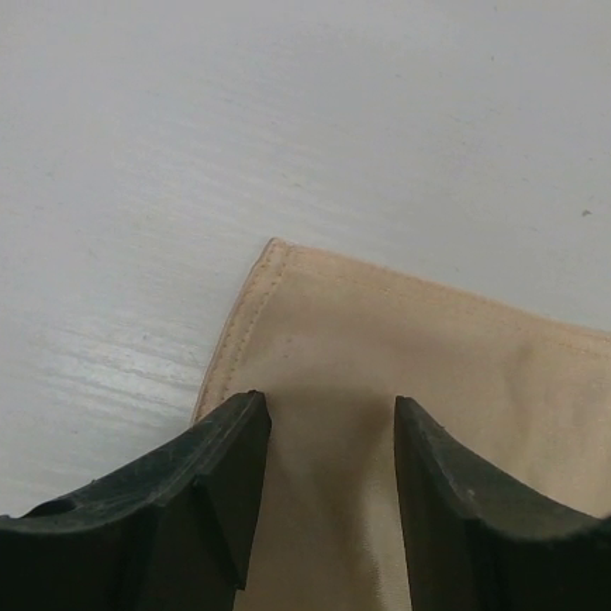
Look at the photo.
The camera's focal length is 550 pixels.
**From where this photo was taken, how far away is the cloth located at (610, 423) in mm? No need to be exact. Leave out the unit.**
162

**left or right to line up w/ the cloth located at (610, 423)?**
right

